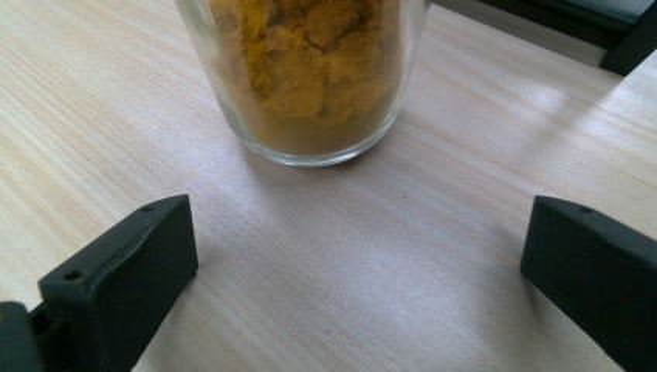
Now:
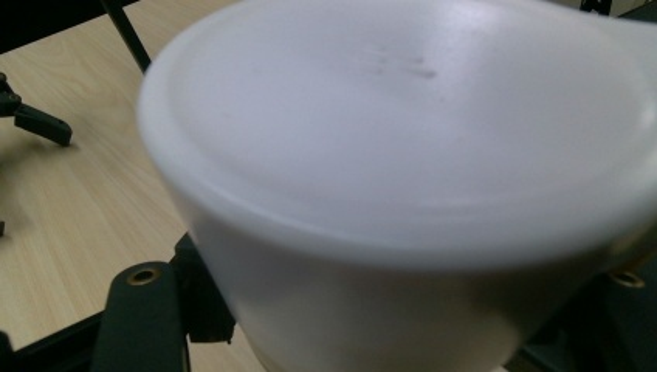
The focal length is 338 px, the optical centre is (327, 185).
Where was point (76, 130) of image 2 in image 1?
out of view
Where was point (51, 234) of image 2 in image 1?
out of view
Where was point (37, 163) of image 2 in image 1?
out of view
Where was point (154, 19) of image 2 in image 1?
out of view
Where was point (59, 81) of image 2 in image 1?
out of view
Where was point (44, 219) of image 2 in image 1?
out of view
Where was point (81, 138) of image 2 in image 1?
out of view
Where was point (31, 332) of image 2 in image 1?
out of view
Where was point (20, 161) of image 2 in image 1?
out of view
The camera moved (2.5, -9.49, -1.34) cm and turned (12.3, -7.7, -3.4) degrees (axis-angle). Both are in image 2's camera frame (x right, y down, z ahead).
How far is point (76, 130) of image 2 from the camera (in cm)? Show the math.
Same point in image 1: out of view, so can't triangulate
Depth: about 29.4 cm
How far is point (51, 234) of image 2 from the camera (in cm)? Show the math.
Same point in image 1: out of view, so can't triangulate
Depth: about 22.2 cm
